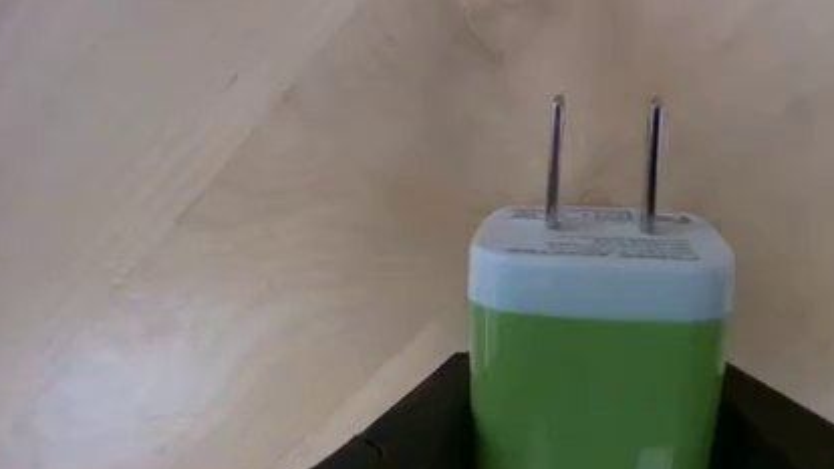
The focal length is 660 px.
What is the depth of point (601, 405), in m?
0.080
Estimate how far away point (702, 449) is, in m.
0.081
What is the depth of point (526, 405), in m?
0.081
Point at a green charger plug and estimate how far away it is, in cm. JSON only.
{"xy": [601, 280], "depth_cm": 7.6}
